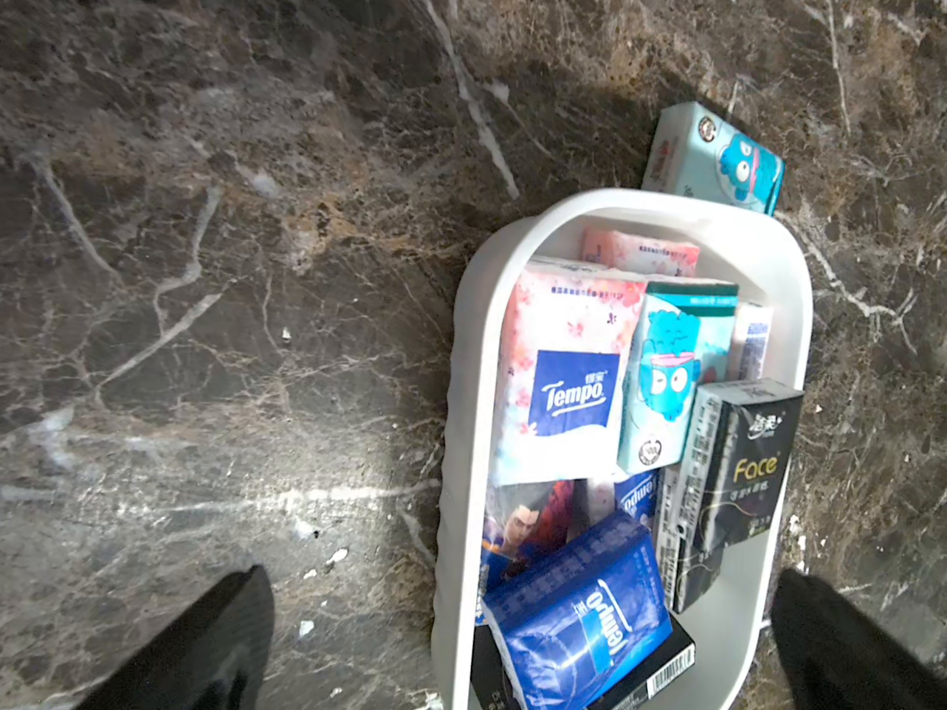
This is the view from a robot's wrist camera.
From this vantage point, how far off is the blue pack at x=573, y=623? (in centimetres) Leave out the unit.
19.5
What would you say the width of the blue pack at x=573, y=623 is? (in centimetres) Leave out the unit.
7.0
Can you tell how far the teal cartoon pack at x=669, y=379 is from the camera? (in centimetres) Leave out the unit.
19.4
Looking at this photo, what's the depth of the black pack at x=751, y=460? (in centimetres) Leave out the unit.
20.1
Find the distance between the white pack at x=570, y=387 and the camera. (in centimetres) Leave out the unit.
17.3
